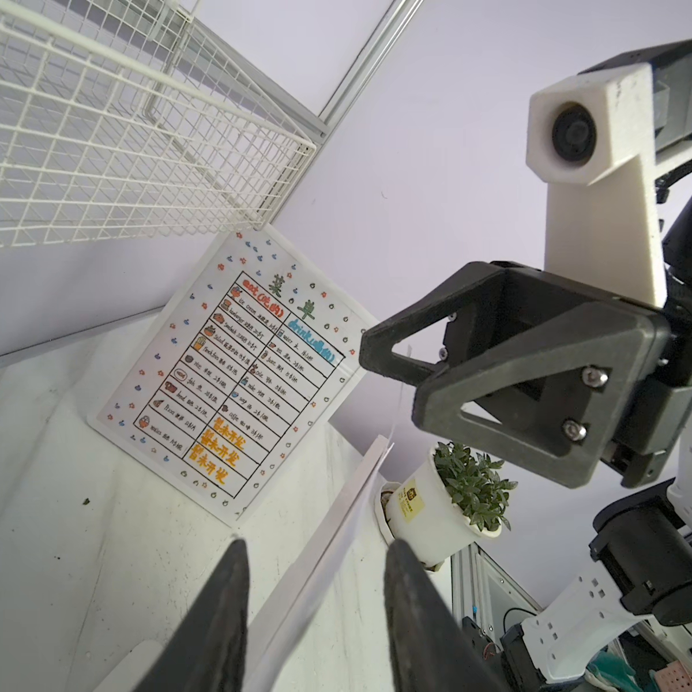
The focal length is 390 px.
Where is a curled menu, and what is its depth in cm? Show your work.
Pixel: (243, 371)
Endpoints: (160, 476), (318, 269)
Apparent span = sqrt((318 - 160)^2 + (476 - 269)^2) = 260 px
Real span: about 30.6 cm
Depth = focal length * real span / apparent span = 390 * 30.6 / 260 = 45.9 cm
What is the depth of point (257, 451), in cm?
48.4
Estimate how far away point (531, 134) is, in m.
0.153
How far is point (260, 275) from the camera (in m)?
0.446
